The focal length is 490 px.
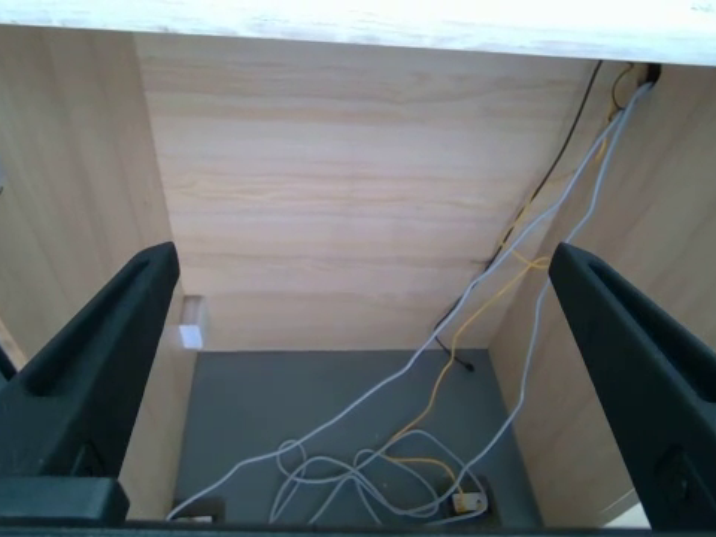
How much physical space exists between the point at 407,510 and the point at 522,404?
33.9 cm

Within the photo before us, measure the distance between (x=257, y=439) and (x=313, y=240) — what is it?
445 mm

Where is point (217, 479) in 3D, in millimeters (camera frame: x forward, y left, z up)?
(996, 286, -429)

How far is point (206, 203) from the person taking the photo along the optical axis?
2.875ft

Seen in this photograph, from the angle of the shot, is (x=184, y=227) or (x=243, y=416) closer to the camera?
(x=184, y=227)

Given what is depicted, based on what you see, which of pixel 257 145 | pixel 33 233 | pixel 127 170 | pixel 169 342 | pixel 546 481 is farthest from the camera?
pixel 546 481

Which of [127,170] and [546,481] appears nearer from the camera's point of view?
[127,170]

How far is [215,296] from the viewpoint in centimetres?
104.7

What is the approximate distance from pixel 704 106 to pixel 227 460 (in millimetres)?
1004

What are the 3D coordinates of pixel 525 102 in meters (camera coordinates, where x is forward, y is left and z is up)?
(0.822, -0.266, 0.263)

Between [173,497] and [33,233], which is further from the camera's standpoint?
[173,497]

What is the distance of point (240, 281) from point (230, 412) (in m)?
0.30

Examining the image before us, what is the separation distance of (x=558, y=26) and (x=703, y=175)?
1.904 ft

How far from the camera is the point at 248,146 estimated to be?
81.0 cm

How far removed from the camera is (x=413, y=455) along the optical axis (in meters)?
1.08

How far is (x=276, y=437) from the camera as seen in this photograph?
1.06m

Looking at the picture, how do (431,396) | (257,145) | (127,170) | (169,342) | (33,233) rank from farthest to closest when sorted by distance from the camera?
(431,396), (169,342), (257,145), (127,170), (33,233)

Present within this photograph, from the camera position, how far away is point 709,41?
0.24 m

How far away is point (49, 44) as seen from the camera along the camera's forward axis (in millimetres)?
431

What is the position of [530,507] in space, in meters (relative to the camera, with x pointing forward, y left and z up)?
(1.054, -0.356, -0.499)

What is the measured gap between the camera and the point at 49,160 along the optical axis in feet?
1.40

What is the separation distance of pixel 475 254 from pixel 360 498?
0.55 metres

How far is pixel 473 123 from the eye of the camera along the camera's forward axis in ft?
2.74
